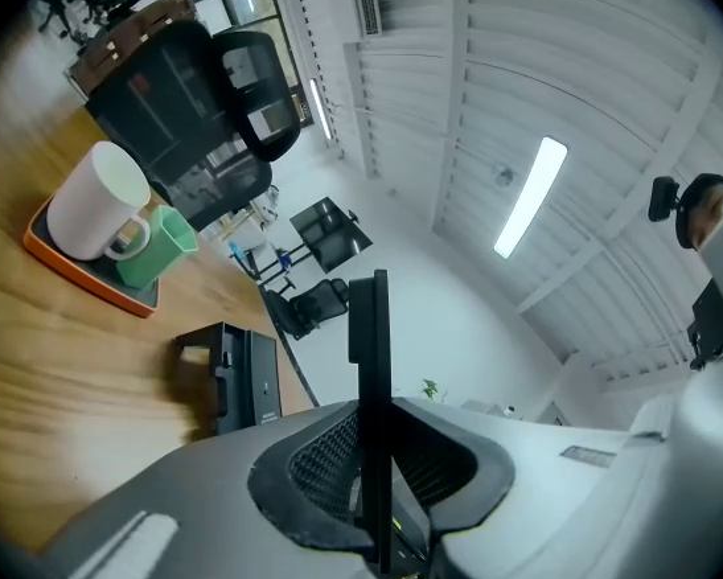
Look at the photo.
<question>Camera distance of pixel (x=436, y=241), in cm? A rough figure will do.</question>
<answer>256 cm</answer>
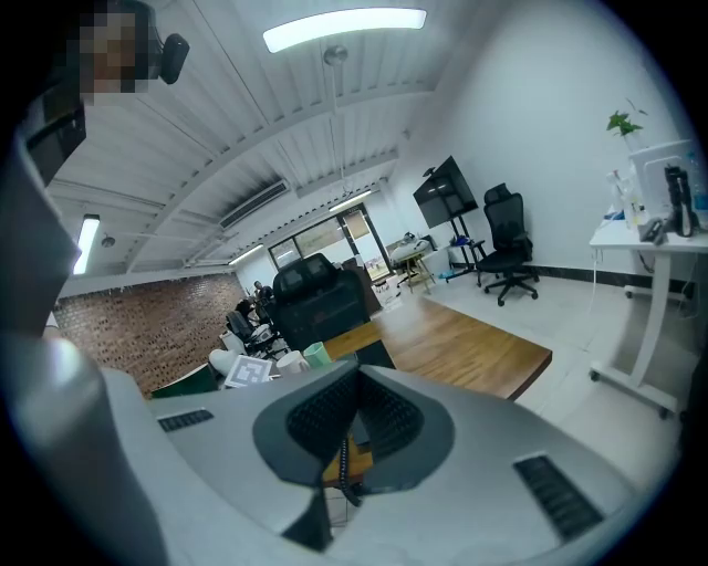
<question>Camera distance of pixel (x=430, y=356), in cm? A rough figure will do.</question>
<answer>35 cm</answer>
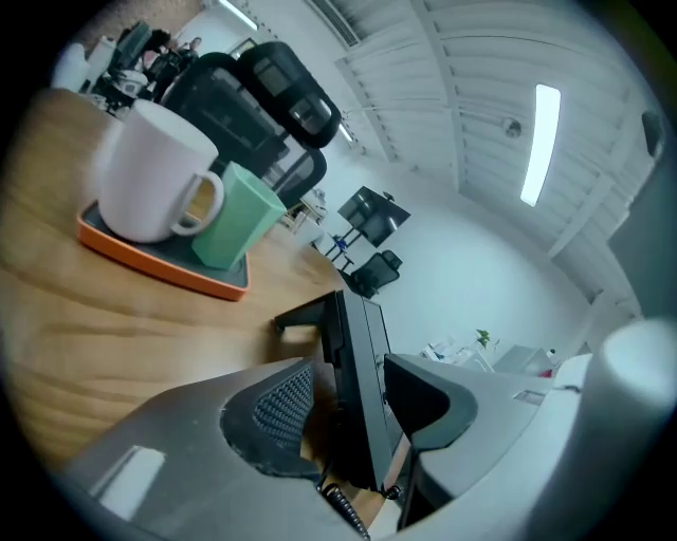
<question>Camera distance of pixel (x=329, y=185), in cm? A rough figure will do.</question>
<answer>366 cm</answer>
